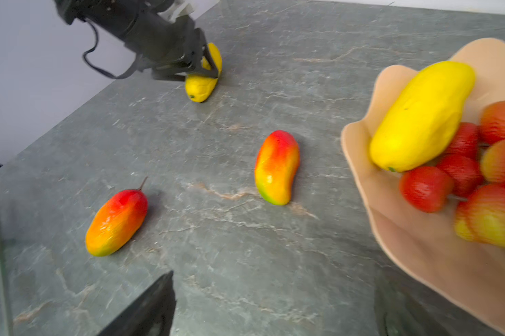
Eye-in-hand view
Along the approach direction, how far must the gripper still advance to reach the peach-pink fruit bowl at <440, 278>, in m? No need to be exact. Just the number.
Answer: 0.04
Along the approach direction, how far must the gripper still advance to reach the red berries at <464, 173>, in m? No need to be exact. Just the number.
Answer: 0.10
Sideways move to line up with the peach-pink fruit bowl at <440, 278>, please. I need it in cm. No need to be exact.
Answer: right 11
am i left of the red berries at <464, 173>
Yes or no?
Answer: Yes
